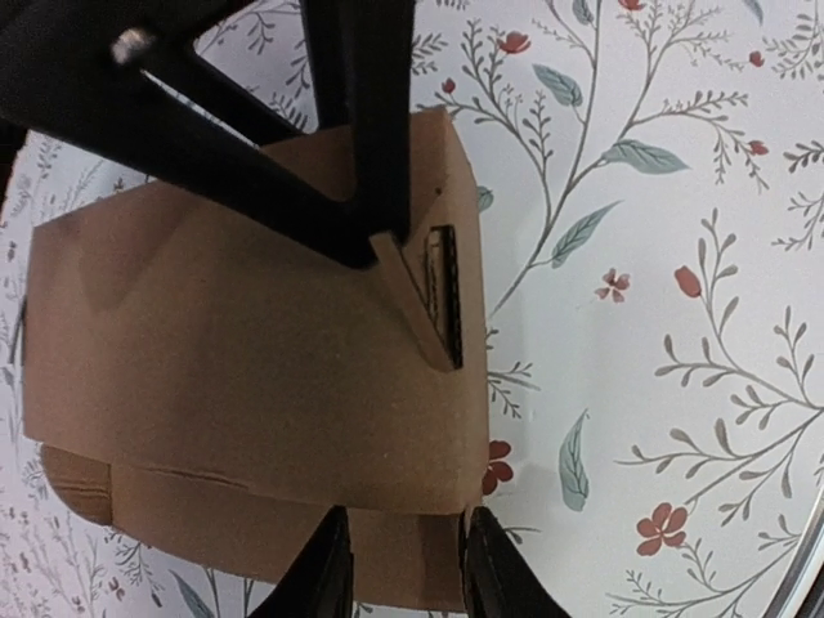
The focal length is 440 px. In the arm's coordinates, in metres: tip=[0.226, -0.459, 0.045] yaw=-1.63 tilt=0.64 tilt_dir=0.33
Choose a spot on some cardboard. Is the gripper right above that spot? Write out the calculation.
Cardboard: at (224, 380)
Spot straight below the gripper: (445, 485)
Gap right in the image ≈ -0.045 m
Gap up in the image ≈ 0.034 m
Image right, in the arm's axes = (cos(yaw), sin(yaw)) = (cos(-1.63), sin(-1.63)) = (-0.059, -0.998)
Image up, in the arm's axes = (-sin(yaw), cos(yaw)) = (0.998, -0.059)
Move = gap right * image right + gap up * image up = -0.045 * (-0.059, -0.998) + 0.034 * (0.998, -0.059) = (0.037, 0.043) m
Goal = tip + move = (0.226, -0.459) + (0.037, 0.043) = (0.263, -0.416) m
Length of the move = sqrt(0.037^2 + 0.043^2) = 0.057 m
Lined up (within 0.02 m)? 0.057 >= 0.02, so no
